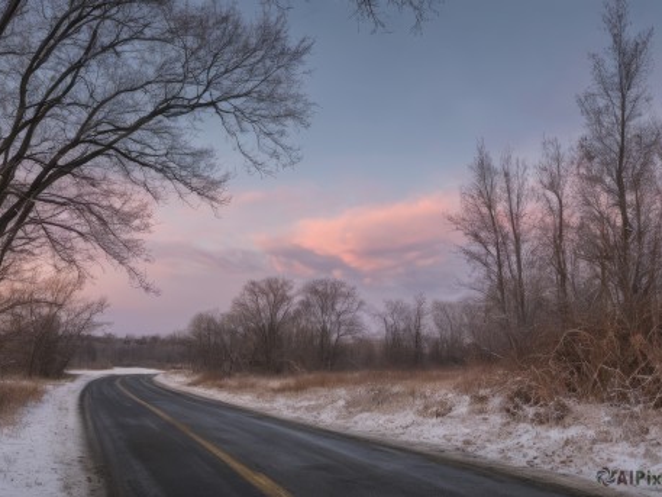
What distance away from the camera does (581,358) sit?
1235 cm

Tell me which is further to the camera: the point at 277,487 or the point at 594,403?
the point at 594,403

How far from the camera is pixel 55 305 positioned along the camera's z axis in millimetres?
17248

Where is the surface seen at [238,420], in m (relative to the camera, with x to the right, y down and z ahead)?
(-2.43, 4.51, 16.73)

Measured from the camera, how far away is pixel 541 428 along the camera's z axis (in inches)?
427

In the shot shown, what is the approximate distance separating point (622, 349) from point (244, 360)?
62.6m

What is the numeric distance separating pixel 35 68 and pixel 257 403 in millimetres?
16602

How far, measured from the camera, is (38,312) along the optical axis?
2118 cm

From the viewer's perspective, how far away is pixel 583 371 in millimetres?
12092

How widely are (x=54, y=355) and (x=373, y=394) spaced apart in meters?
43.6

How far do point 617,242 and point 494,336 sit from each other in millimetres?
7508

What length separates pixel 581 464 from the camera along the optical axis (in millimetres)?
8490

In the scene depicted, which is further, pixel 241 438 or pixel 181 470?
pixel 241 438

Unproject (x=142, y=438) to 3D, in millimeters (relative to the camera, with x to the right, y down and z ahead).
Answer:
(-3720, 3748, 12509)

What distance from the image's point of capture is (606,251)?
42.3 feet

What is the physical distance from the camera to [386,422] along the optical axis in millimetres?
15736

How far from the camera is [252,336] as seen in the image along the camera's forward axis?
76895 millimetres

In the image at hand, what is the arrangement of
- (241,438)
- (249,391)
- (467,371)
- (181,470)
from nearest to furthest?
(181,470)
(241,438)
(467,371)
(249,391)

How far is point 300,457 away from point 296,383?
21984mm

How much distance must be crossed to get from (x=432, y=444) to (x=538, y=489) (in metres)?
4.82

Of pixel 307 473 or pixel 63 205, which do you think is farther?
pixel 63 205

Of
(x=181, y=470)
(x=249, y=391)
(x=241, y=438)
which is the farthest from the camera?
(x=249, y=391)

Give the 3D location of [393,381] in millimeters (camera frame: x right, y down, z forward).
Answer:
(2233, 4815, 23403)
